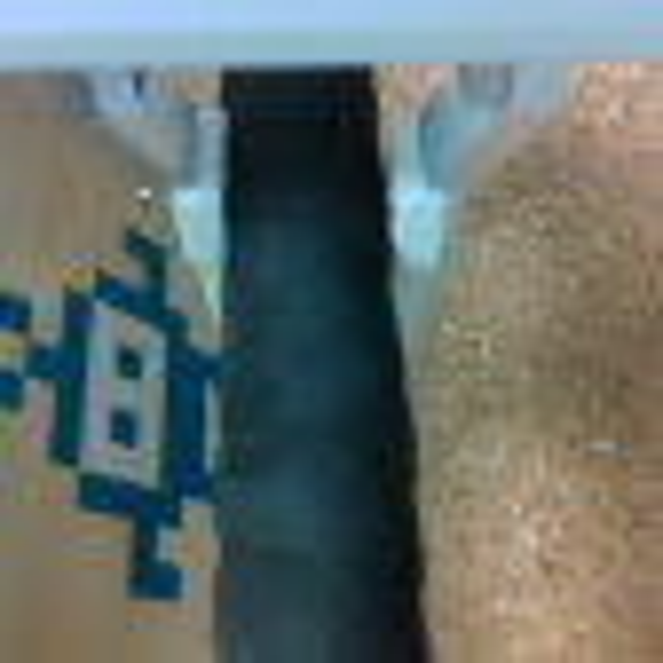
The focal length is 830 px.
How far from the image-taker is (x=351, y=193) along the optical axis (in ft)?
0.478

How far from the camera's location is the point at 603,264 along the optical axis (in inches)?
10.24

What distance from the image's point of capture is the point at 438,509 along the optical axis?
10.03 inches

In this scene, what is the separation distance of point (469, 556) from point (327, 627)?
14.2 cm

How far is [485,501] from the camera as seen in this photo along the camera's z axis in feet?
0.823

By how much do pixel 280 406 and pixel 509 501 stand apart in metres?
0.142

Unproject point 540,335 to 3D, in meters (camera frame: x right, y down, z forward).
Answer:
(0.063, 0.001, 0.260)

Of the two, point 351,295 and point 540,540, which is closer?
point 351,295

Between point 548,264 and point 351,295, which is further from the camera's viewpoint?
point 548,264

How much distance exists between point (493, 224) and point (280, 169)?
0.468ft

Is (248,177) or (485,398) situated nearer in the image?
(248,177)

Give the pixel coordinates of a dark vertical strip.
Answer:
(311, 398)

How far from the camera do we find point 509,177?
10.85 inches

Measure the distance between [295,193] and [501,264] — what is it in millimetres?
141

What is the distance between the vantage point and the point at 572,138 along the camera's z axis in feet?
0.898

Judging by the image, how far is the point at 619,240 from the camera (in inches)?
10.27

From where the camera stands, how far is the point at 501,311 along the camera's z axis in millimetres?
266

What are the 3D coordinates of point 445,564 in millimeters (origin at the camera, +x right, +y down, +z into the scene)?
(32, 70, 249)
